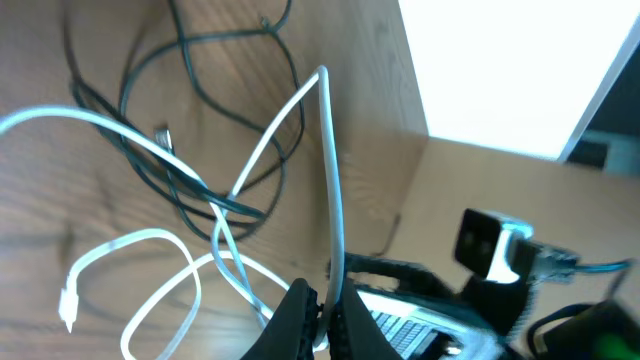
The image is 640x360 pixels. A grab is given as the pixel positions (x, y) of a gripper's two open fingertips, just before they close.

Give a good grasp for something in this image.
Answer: [[197, 234], [238, 194]]

